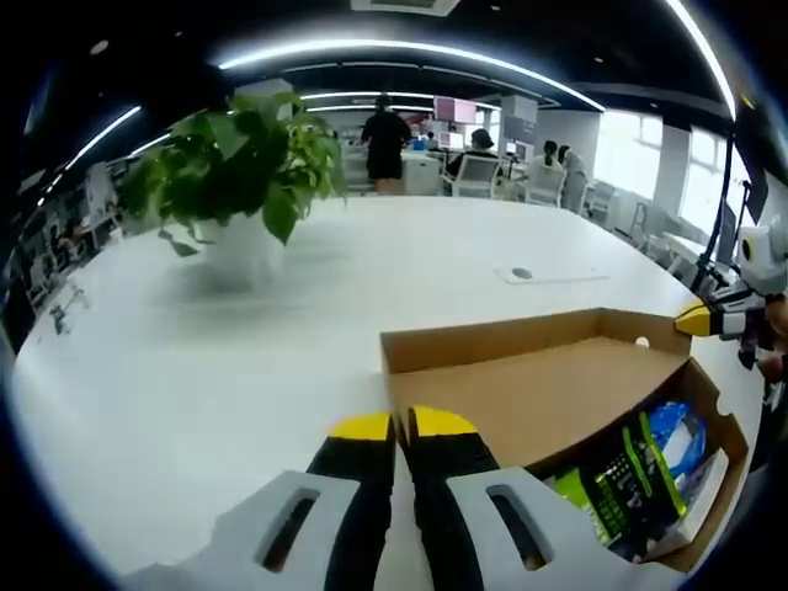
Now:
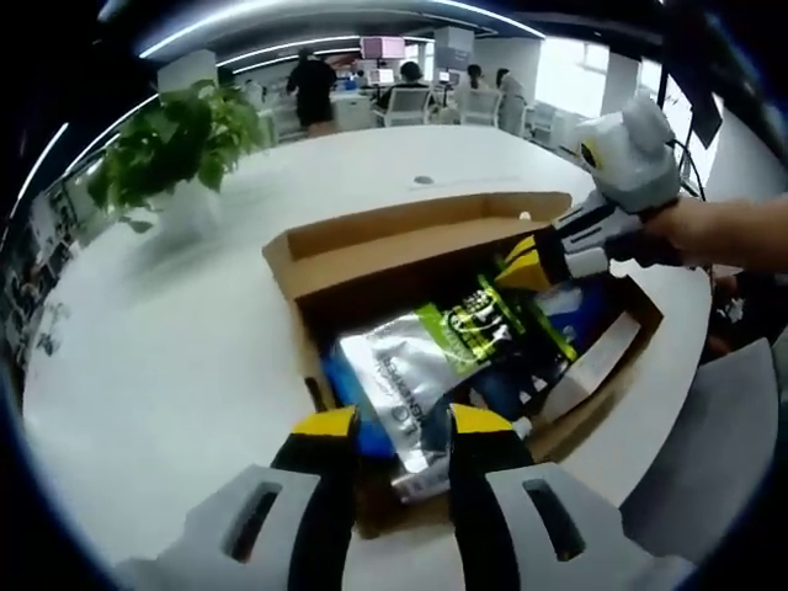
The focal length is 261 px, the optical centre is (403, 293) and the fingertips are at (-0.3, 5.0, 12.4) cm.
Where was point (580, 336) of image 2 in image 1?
[689, 484]
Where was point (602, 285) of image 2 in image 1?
[708, 423]
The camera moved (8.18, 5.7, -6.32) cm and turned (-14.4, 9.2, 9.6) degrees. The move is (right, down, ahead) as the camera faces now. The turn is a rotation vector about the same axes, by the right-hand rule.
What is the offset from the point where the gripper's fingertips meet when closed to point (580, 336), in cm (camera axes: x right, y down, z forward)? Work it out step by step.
In image 1: (689, 484)
Lens distortion: too large to triangulate
Estimated depth ≈ 19.1 cm
Right of the camera ≈ 15.7 cm
Down from the camera ≈ 3.9 cm
From the fingertips = (right, down, depth) − fingertips = (15.7, 3.9, 19.1) − (-0.3, 5.0, 12.4) = (16.0, -1.1, 6.7) cm
Is that point where the fingertips would close? no
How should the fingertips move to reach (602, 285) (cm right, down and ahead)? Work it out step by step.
In image 1: (708, 423)
Lens distortion: too large to triangulate
Estimated depth ≈ 21.9 cm
Right of the camera ≈ 21.3 cm
Down from the camera ≈ -0.9 cm
From the fingertips = (right, down, depth) − fingertips = (21.3, -0.9, 21.9) − (-0.3, 5.0, 12.4) = (21.6, -5.9, 9.5) cm
Is that point where the fingertips would close? no
